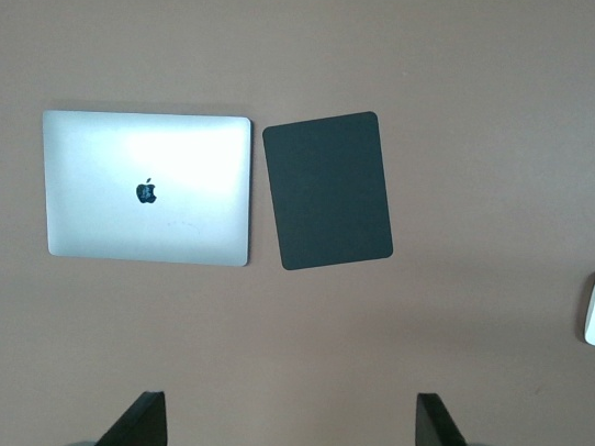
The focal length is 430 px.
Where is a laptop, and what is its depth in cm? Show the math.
Position in the image: (144, 186)
Opposite edges: (45, 184), (248, 191)
Size in pixels = √((248 - 45)² + (191 - 184)²) = 203 px
Physical size ≈ 30.3 cm
Distance from the camera = focal length × physical size / size in pixels = 430 × 30.3 / 203 = 64.2 cm
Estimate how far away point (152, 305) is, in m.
0.648
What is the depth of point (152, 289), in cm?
64.4
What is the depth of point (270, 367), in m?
0.655
